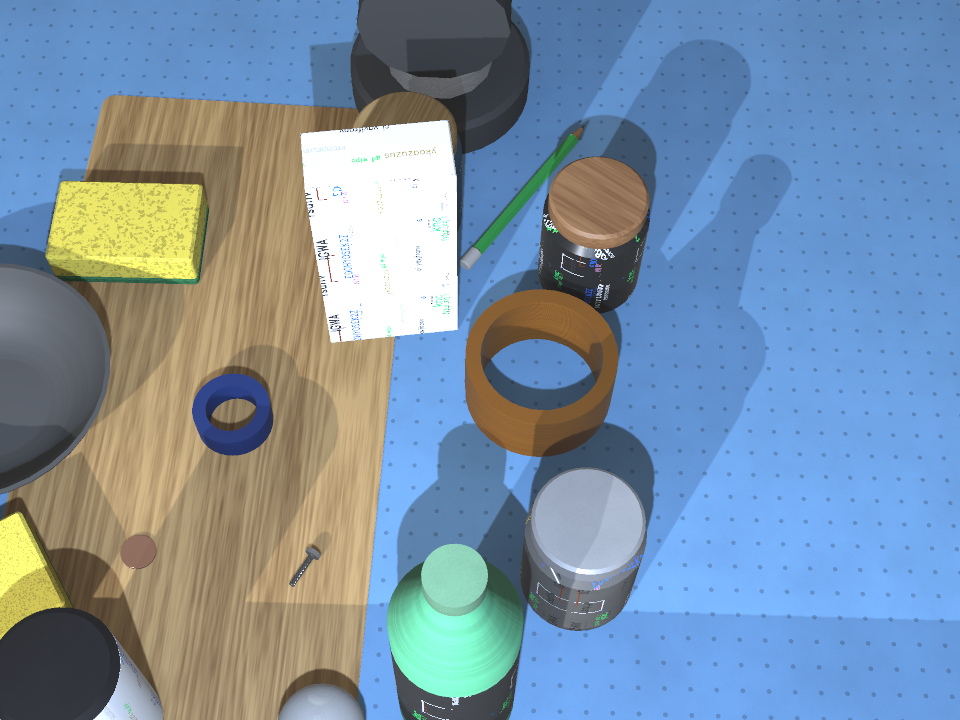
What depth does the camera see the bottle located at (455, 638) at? 25.4 inches
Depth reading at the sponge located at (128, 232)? 36.2 inches
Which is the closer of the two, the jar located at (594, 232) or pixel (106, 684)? Pixel (106, 684)
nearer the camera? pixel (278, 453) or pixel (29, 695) Pixel (29, 695)
